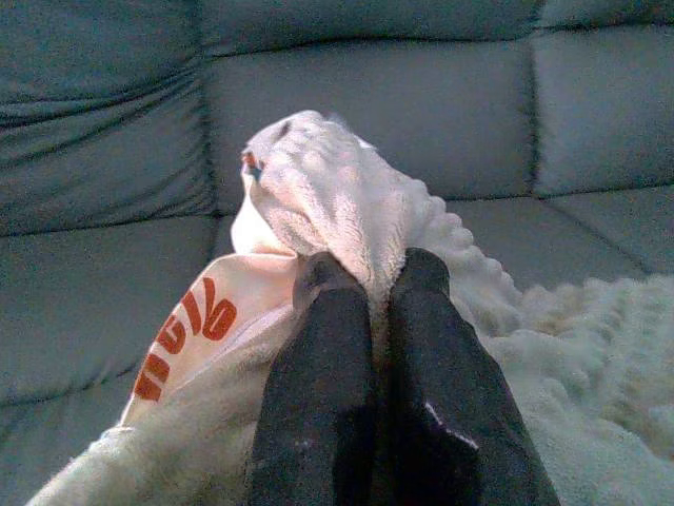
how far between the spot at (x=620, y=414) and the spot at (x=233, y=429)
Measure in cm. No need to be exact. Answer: 9
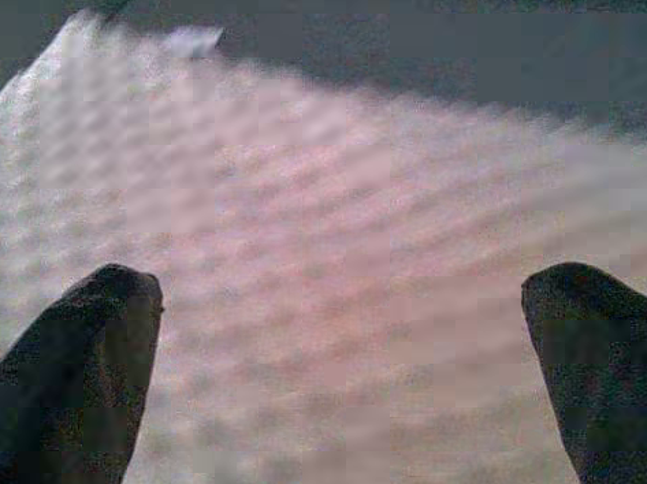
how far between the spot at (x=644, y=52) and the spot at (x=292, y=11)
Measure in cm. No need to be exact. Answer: 27
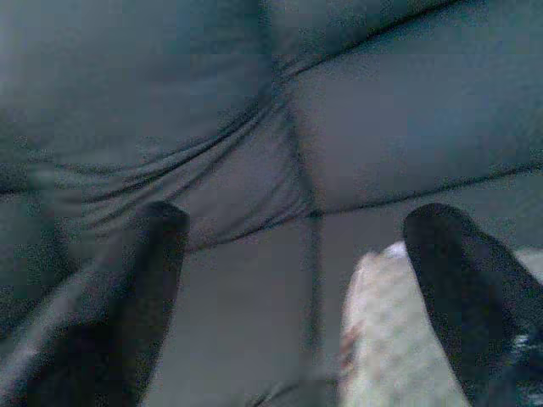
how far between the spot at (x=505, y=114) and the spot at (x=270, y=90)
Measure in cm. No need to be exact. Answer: 34
